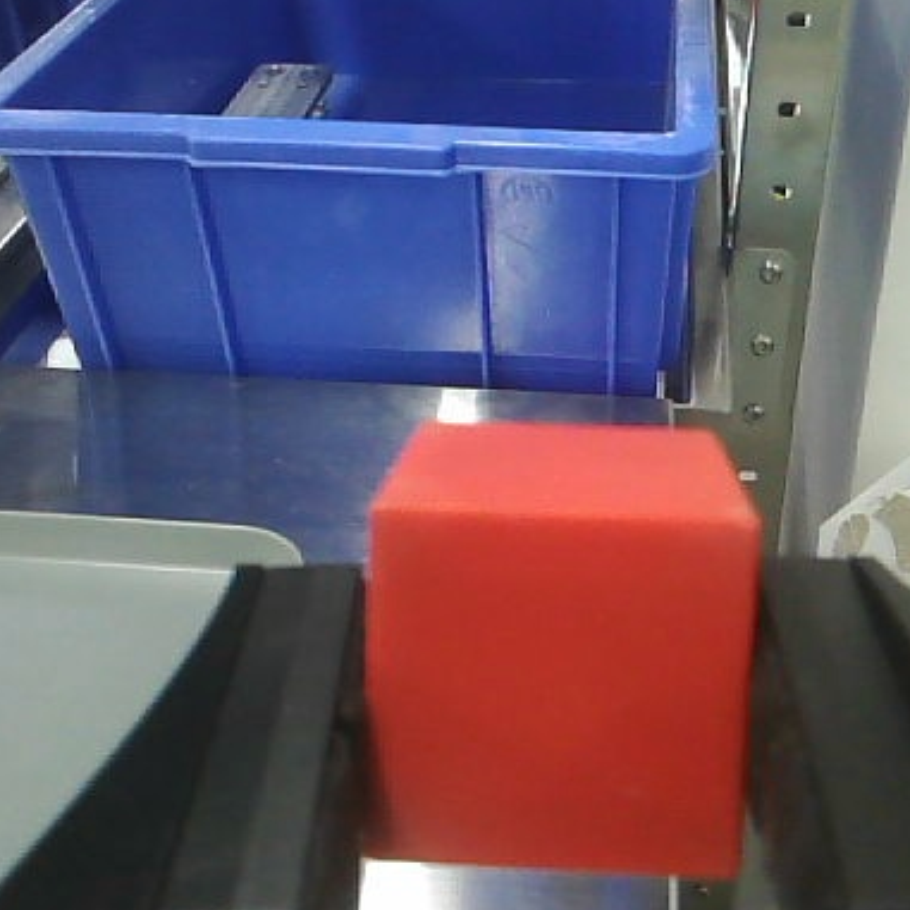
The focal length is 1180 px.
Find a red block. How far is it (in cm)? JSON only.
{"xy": [562, 569], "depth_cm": 9.5}
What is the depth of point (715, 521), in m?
0.096
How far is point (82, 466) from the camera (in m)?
0.521
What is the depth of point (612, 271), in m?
0.545
